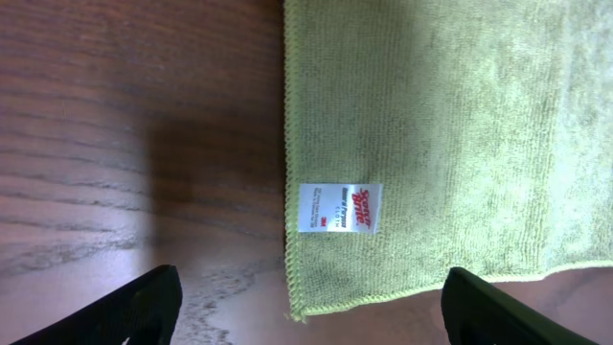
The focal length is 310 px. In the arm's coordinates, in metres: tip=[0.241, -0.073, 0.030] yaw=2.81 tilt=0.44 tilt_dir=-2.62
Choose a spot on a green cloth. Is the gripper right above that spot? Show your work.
Green cloth: pixel (450, 92)
Going straight down, the gripper lands at: (283, 245)
Offset right in the image ≈ 0.080 m
Offset up in the image ≈ 0.065 m
Image right, in the arm's axes = (cos(yaw), sin(yaw)) = (cos(2.81), sin(2.81)) = (-0.946, 0.326)
Image up, in the arm's axes = (-sin(yaw), cos(yaw)) = (-0.326, -0.946)
Move = offset right * image right + offset up * image up = 0.080 * (-0.946, 0.326) + 0.065 * (-0.326, -0.946) = (-0.097, -0.035) m
New position = tip + move = (0.241, -0.073) + (-0.097, -0.035) = (0.144, -0.108) m
Length of the move = sqrt((-0.097)^2 + (-0.035)^2) = 0.103 m
Lined up (within 0.02 m)? 0.103 >= 0.02, so no
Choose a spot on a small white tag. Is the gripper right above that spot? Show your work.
Small white tag: pixel (339, 207)
Going straight down, the gripper lands at: (283, 245)
Offset right in the image ≈ 0.025 m
Offset up in the image ≈ 0.013 m
Image right, in the arm's axes = (cos(yaw), sin(yaw)) = (cos(2.81), sin(2.81)) = (-0.946, 0.326)
Image up, in the arm's axes = (-sin(yaw), cos(yaw)) = (-0.326, -0.946)
Move = offset right * image right + offset up * image up = 0.025 * (-0.946, 0.326) + 0.013 * (-0.326, -0.946) = (-0.028, -0.004) m
New position = tip + move = (0.241, -0.073) + (-0.028, -0.004) = (0.213, -0.077) m
Length of the move = sqrt((-0.028)^2 + (-0.004)^2) = 0.028 m
Lined up (within 0.02 m)? 0.028 >= 0.02, so no
